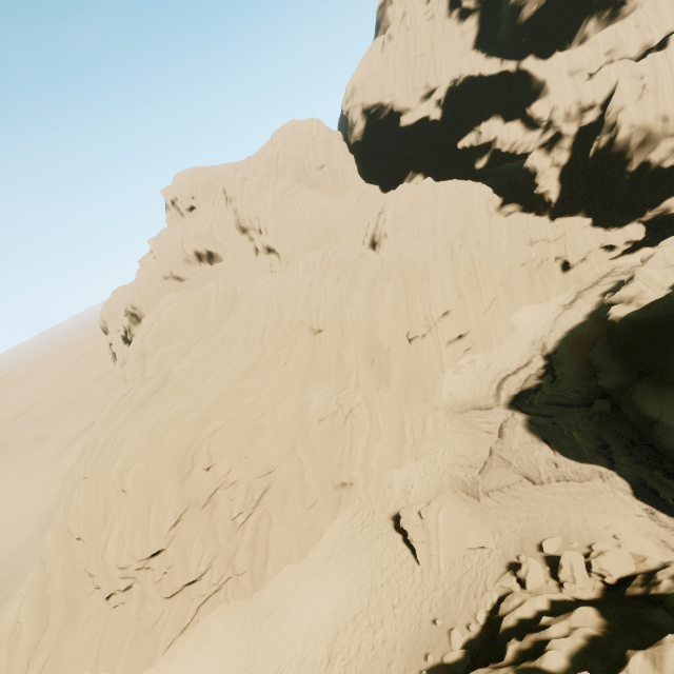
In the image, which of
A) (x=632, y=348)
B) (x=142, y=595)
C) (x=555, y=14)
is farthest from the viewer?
(x=555, y=14)

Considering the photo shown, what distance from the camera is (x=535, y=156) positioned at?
113ft

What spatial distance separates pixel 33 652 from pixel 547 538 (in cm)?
2720

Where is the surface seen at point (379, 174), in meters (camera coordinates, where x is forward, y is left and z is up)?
(50.12, -6.34, 24.20)

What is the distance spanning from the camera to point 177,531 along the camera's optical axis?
17.9m

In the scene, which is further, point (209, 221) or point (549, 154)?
point (209, 221)

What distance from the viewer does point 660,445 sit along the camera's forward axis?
17.4 meters

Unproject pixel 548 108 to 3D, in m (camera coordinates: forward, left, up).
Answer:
(33.06, -20.72, 22.37)

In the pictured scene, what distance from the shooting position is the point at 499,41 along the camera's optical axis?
35.6 metres

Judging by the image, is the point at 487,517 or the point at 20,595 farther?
the point at 20,595

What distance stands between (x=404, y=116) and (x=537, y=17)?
15.3 m

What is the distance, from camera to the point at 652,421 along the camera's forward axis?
59.7 ft

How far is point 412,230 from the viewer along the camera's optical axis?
35938 millimetres

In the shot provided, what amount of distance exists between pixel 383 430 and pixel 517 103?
37.4 metres

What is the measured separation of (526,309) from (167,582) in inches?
1388

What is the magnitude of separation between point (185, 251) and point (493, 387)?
36689mm

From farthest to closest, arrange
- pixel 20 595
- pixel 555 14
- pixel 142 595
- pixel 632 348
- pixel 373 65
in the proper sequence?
pixel 373 65 > pixel 555 14 > pixel 20 595 > pixel 632 348 > pixel 142 595

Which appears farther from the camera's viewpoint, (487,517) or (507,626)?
(487,517)

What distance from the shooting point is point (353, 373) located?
25.7 meters

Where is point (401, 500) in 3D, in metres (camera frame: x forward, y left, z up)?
(21.83, -4.20, -10.61)

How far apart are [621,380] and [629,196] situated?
79.3ft

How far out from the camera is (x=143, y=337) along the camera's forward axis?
24.8 metres

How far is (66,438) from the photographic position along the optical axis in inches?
1844
